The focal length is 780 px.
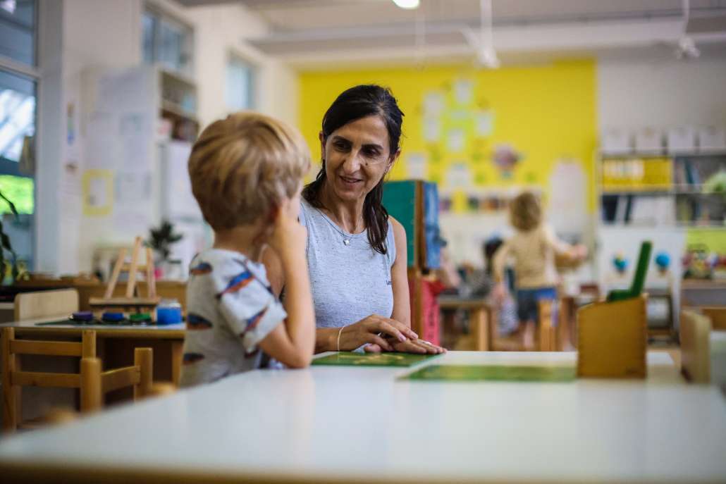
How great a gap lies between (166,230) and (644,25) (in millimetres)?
6324

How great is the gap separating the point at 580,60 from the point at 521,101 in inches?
34.1

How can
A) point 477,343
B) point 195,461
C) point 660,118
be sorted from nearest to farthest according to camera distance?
point 195,461, point 477,343, point 660,118

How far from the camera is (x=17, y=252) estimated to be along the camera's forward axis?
565cm

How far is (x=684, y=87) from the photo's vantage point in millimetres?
9453

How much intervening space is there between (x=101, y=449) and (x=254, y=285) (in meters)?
0.54

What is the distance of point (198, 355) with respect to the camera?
1274mm

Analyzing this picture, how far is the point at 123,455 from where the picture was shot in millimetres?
738

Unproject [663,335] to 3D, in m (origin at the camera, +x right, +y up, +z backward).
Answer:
(2.86, -0.89, -7.38)

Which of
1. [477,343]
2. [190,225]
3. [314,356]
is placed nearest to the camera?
[314,356]

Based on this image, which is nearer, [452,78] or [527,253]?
[527,253]

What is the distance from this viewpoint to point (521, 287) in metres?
6.13

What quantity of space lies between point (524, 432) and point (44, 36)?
588 centimetres

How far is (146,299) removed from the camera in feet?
11.3

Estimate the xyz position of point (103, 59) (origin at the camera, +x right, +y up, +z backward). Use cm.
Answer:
(-210, 148, -629)

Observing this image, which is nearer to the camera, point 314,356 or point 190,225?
point 314,356

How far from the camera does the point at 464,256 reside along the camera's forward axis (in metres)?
9.69

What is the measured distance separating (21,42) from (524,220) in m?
4.02

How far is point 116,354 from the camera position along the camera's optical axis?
11.8 ft

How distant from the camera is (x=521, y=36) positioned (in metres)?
9.04

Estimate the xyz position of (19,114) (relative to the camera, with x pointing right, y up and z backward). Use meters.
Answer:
(-2.52, 0.93, -5.69)

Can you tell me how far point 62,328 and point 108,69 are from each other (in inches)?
144

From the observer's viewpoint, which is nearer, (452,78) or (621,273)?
(621,273)
